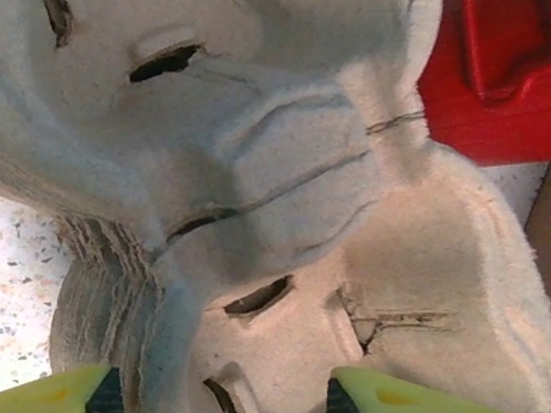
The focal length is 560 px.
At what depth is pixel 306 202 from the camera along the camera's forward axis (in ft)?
0.360

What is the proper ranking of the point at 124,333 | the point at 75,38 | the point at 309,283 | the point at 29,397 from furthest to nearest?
the point at 309,283 > the point at 75,38 > the point at 124,333 > the point at 29,397

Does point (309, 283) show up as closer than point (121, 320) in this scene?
No

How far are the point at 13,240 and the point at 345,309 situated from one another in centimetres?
10.5

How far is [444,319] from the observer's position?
0.504 feet

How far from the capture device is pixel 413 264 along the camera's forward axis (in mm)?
151

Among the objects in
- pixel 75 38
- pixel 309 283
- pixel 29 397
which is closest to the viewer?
pixel 29 397

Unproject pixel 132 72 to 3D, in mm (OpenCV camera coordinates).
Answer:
(-35, -33, 134)

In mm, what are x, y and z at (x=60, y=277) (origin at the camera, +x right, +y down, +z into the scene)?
(-71, 24, 178)

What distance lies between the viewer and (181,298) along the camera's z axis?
10.0 centimetres

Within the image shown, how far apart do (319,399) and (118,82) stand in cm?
10.3

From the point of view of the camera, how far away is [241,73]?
0.386 feet

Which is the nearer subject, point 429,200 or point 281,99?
point 281,99

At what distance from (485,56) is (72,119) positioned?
145 millimetres

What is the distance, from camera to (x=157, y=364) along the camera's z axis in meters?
0.094

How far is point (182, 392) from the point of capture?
3.85 inches

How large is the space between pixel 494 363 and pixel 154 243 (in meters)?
0.097

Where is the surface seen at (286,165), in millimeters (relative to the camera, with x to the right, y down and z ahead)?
(2, -8, 107)

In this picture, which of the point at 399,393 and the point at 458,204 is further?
the point at 458,204

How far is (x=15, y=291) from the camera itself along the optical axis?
0.560ft

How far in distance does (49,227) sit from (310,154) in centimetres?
10.6

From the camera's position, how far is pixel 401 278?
0.155 meters
